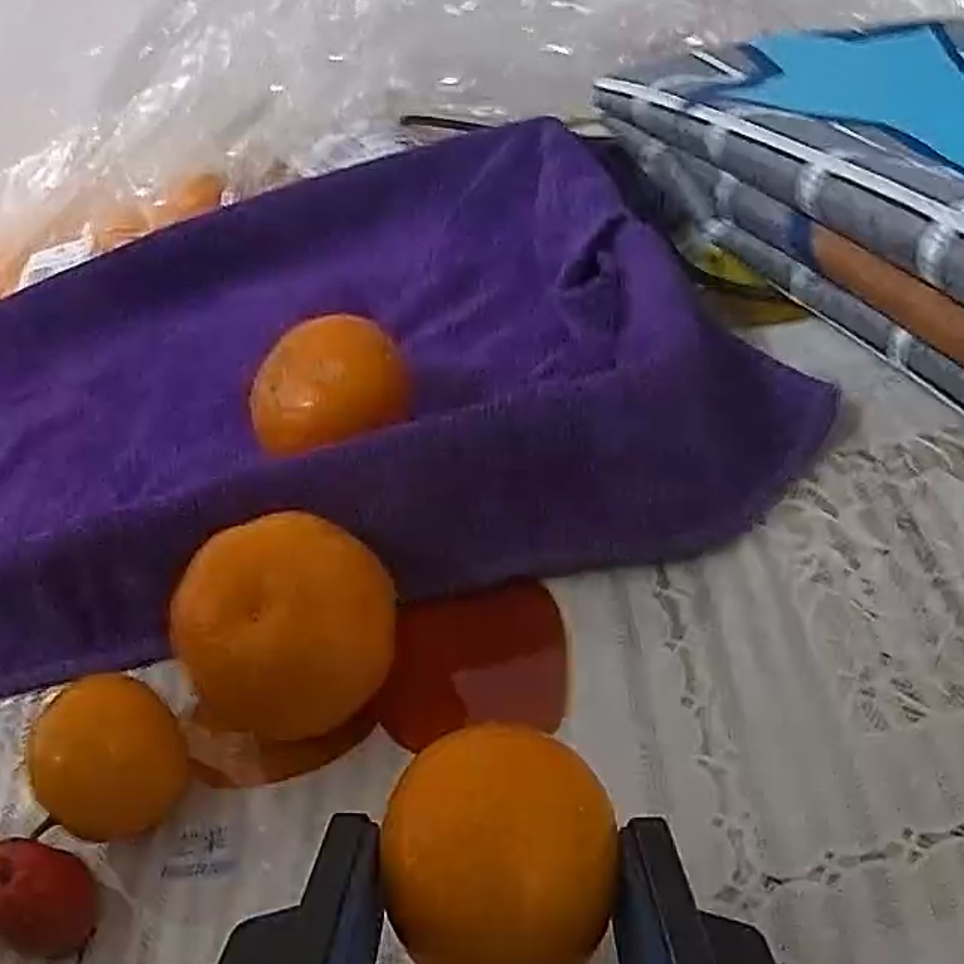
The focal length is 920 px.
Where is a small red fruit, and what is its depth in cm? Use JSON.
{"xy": [35, 891], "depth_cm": 14.8}
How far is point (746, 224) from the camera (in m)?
0.24
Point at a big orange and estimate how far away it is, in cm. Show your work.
Pixel: (334, 378)
Opposite edges: (250, 405), (400, 355)
Span in pixels = √((400 - 250)² + (405 - 355)²) = 158 px
Actual span ≈ 4.0 cm
Depth = focal length × actual span / span in pixels = 920 × 4.0 / 158 = 23.3 cm
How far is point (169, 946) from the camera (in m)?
0.15
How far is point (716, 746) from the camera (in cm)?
15.6
